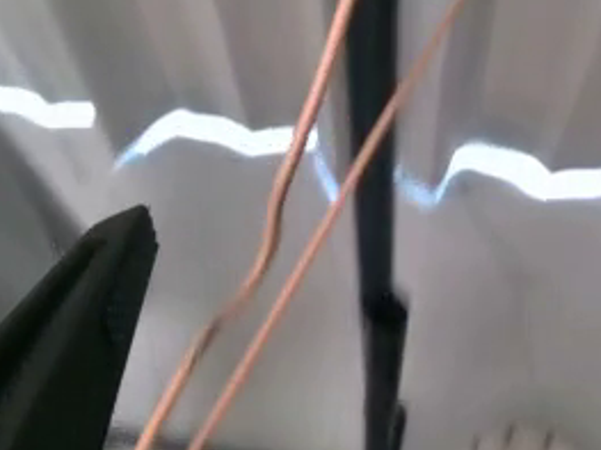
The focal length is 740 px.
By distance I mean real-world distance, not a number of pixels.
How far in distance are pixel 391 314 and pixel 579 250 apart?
36.15 inches

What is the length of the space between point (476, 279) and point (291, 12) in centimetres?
53.0

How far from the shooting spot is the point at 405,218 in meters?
1.32

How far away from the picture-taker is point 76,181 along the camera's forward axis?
142.1cm

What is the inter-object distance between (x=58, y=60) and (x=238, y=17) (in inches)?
14.72

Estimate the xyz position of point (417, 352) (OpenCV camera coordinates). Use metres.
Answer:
(0.190, 0.206, 1.183)

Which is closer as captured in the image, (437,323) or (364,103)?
(364,103)

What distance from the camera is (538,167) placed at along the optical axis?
1.30m

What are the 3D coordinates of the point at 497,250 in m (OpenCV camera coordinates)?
(0.343, 0.043, 1.263)

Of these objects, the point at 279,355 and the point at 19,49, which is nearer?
the point at 279,355

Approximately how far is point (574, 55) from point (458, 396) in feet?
1.79

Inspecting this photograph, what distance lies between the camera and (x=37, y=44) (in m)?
1.36

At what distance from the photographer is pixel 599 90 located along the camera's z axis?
1.12 metres

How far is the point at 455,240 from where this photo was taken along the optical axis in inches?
50.36

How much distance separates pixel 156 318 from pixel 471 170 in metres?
0.61

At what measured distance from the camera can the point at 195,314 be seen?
49.51 inches

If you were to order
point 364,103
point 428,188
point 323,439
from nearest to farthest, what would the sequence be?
point 364,103
point 323,439
point 428,188

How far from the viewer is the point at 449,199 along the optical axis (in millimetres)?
1325

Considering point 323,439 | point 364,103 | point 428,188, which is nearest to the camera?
point 364,103

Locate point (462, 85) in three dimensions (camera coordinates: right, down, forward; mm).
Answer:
(256, -218, 1153)

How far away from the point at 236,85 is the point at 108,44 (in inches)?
8.55

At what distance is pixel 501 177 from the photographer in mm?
1331

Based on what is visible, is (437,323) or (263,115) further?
(263,115)
